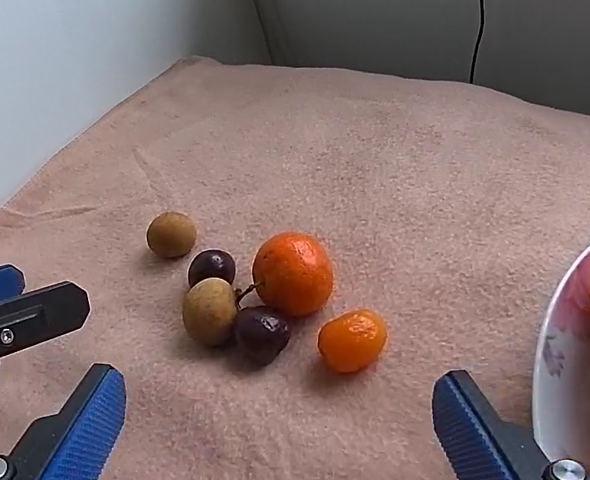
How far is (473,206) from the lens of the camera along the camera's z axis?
0.23m

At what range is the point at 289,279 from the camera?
0.644 ft

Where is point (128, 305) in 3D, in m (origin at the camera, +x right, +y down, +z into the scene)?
(-0.087, 0.034, 0.235)

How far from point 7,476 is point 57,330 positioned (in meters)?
0.10

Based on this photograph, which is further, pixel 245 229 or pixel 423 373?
pixel 245 229

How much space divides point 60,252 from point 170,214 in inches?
3.69

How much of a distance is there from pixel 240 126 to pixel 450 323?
212 millimetres

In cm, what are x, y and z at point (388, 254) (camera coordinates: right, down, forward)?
(4.5, 0.7, 22.4)

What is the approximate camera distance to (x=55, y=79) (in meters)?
0.33

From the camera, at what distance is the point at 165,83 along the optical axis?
0.41 meters

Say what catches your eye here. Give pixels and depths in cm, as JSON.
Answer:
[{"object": "kumquat", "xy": [352, 340], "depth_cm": 17.7}, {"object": "longan", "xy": [208, 311], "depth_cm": 20.0}, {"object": "mandarin", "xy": [293, 273], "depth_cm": 19.6}]

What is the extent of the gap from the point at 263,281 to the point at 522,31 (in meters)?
0.35

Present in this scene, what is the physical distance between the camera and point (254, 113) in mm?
341

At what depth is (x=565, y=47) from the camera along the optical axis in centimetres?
35.1

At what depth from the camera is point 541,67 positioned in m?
0.38

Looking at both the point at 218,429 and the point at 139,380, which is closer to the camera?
the point at 218,429

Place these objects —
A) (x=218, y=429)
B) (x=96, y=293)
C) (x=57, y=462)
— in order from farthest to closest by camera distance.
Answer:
1. (x=96, y=293)
2. (x=218, y=429)
3. (x=57, y=462)

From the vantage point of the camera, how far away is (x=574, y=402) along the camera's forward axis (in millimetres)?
133
